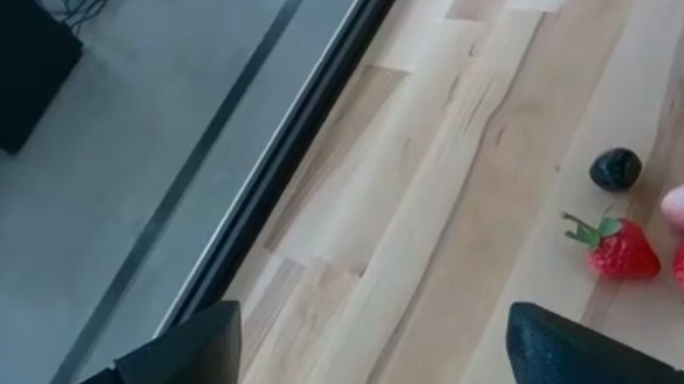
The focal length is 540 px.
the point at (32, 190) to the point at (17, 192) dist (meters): 0.1
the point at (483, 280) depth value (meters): 0.3
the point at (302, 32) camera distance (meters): 2.0
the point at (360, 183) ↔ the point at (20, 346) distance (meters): 1.9
